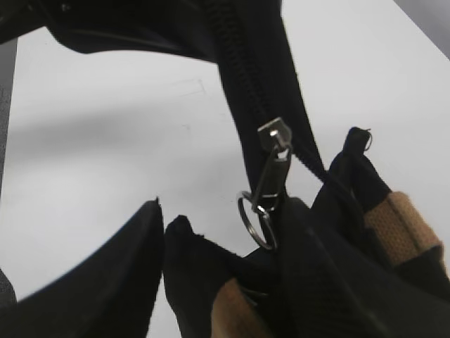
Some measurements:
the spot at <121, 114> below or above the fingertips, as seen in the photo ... above
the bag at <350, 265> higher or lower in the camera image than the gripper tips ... lower
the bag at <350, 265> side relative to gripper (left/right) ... right
